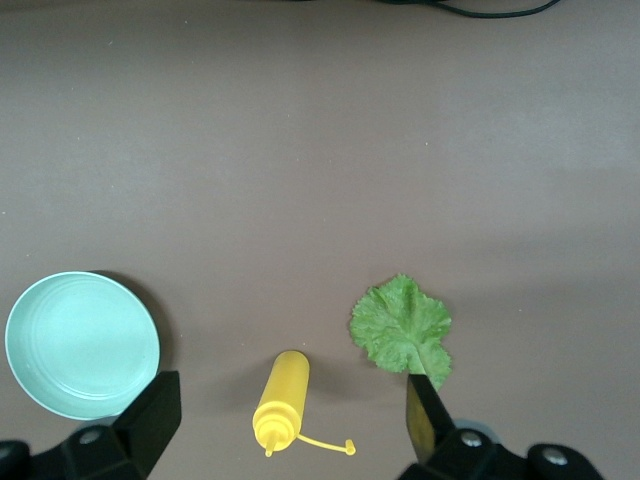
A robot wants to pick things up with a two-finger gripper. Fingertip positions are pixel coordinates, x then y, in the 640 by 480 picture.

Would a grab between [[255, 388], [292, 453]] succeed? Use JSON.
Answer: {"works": true}

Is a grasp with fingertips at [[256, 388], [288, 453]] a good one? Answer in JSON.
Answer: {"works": true}

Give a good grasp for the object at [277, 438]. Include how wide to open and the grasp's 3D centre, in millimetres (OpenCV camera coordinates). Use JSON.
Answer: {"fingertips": [[244, 410], [311, 426]], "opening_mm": 68, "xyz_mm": [-44, 175, 382]}

